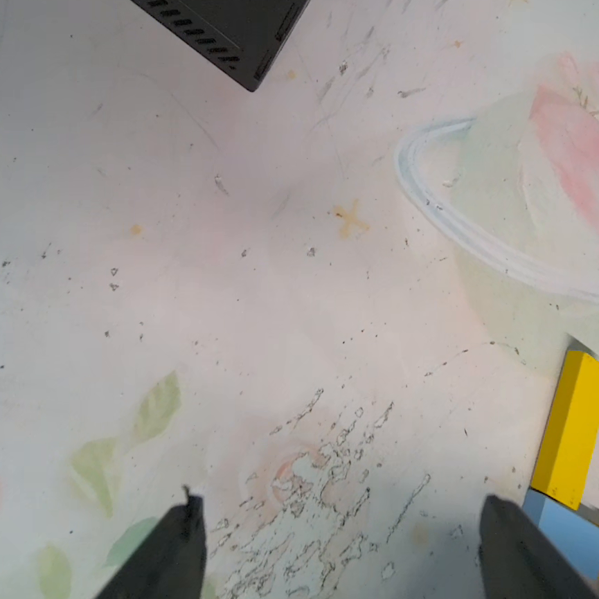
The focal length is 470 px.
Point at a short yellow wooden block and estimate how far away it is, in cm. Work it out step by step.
Pixel: (585, 377)
Edges: (547, 423), (596, 435)
Apparent size = √((596 − 547)² + (435 − 423)²) = 50 px
Physical size ≈ 3.4 cm
Distance from the camera = focal length × physical size / apparent size = 470 × 3.4 / 50 = 32.0 cm
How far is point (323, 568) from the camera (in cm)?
23.9
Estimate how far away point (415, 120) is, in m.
0.293
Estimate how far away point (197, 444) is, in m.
0.221
